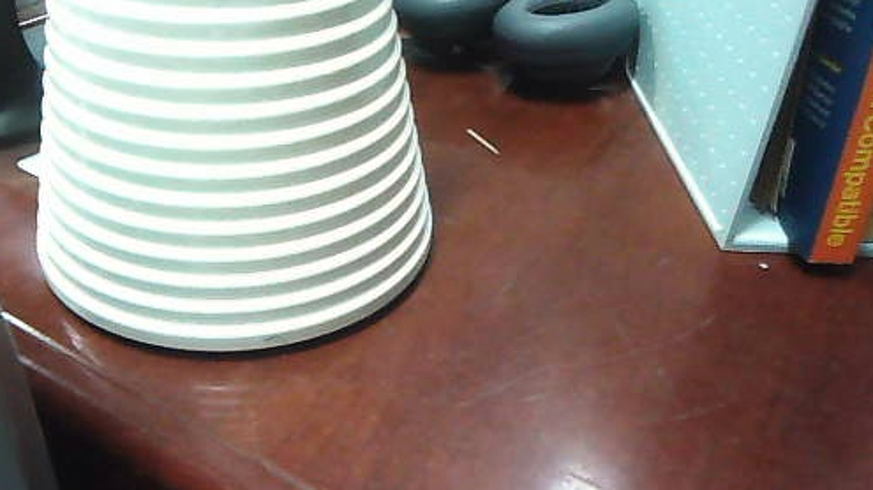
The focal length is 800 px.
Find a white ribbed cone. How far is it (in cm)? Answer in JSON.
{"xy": [235, 205], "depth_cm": 29.5}
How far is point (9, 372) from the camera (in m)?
0.21
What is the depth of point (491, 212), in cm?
40.4
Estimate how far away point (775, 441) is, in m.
0.28
